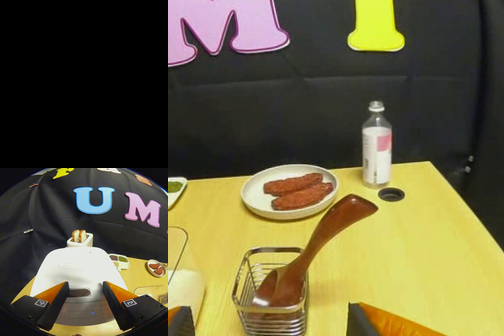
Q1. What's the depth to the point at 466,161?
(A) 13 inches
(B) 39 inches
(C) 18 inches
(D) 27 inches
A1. (B)

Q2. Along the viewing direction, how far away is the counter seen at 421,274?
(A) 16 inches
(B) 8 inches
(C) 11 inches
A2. (A)

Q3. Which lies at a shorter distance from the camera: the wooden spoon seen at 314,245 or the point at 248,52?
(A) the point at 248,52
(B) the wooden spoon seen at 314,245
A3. (B)

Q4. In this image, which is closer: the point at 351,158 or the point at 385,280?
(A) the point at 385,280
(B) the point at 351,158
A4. (A)

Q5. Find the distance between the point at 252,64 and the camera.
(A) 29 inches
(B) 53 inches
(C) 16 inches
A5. (A)

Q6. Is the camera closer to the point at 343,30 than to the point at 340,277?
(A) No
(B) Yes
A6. (A)

